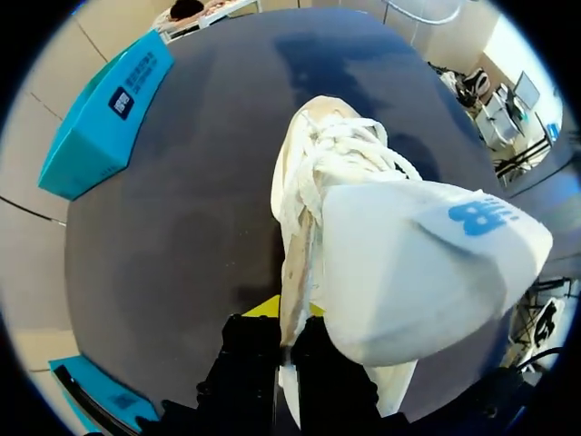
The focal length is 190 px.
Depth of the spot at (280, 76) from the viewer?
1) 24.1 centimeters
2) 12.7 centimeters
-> 1) 24.1 centimeters
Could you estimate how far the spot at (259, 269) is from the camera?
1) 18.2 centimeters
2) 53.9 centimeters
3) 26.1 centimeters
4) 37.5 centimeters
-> 1) 18.2 centimeters
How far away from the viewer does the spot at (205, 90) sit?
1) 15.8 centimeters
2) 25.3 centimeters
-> 2) 25.3 centimeters
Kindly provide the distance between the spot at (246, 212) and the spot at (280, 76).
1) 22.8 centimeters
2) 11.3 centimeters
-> 1) 22.8 centimeters
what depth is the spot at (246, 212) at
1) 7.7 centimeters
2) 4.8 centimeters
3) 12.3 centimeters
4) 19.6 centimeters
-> 4) 19.6 centimeters
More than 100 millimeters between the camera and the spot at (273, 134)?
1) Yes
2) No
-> 1) Yes
